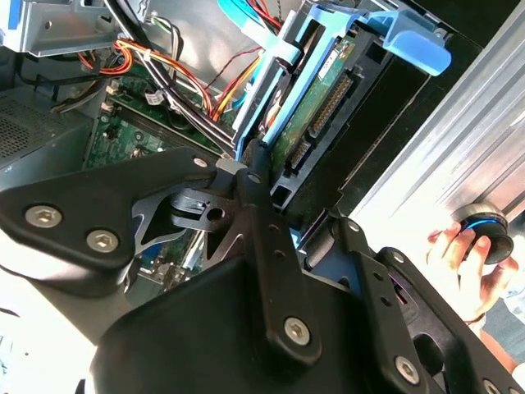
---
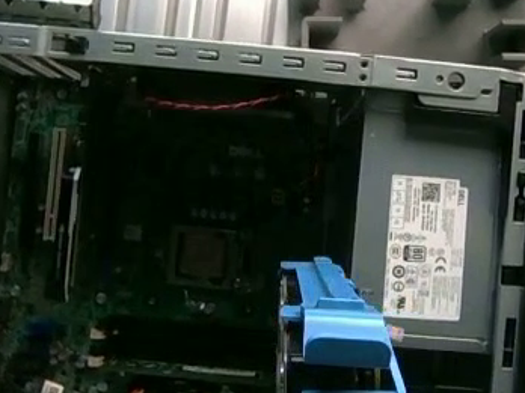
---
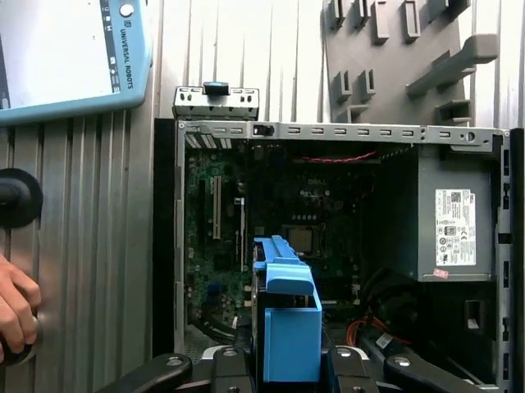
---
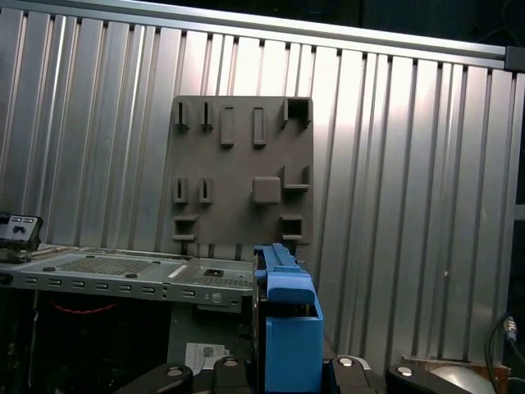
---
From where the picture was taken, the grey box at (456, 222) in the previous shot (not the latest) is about 32.6 cm away.
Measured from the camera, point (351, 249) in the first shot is 10.9 cm away.
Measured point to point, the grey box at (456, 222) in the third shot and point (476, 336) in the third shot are 14.6 cm apart.
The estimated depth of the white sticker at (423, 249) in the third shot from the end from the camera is 32.1 cm.
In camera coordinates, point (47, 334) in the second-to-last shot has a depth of 45.1 cm.
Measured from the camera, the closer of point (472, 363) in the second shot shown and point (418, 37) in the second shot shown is point (472, 363) in the second shot shown.
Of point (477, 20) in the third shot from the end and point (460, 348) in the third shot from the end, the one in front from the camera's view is point (460, 348) in the third shot from the end.
